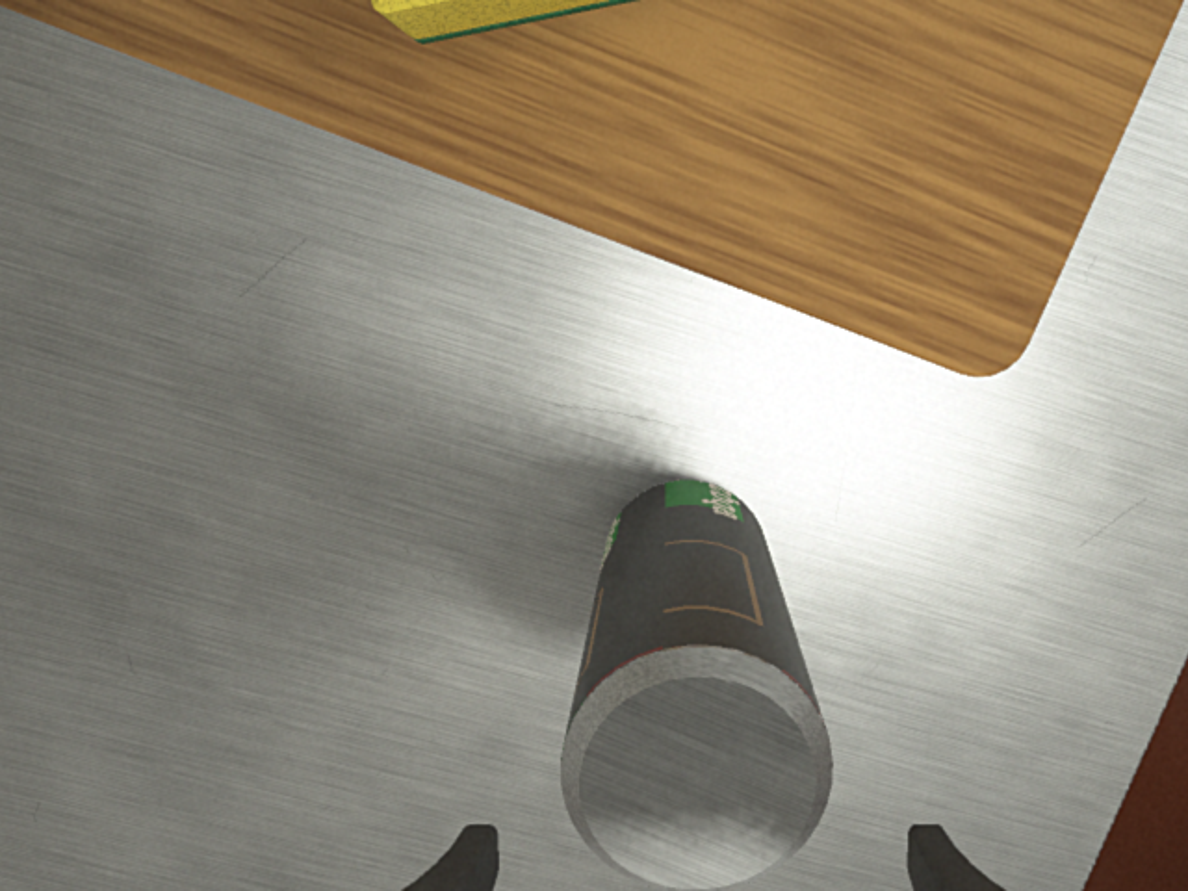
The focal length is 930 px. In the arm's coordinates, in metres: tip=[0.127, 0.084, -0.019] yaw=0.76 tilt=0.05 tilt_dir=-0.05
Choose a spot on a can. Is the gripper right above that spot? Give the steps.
Can: at (693, 702)
Going straight down, the gripper lands at: (698, 775)
Error right in the picture ≈ -0.001 m
Error up in the picture ≈ 0.015 m
Picture right, in the arm's axes = (cos(yaw), sin(yaw)) = (cos(0.76), sin(0.76)) = (0.725, 0.689)
Picture up, in the arm's axes = (-sin(yaw), cos(yaw)) = (-0.689, 0.725)
Move = error right · picture right + error up · picture up = -0.001 · (0.725, 0.689) + 0.015 · (-0.689, 0.725) = (-0.011, 0.010) m
Target = tip + move = (0.127, 0.084) + (-0.011, 0.010) = (0.116, 0.094) m
Length of the move = √((-0.011)² + 0.010²) = 0.015 m
Lined up (within 0.02 m)? 0.015 < 0.02, so yes
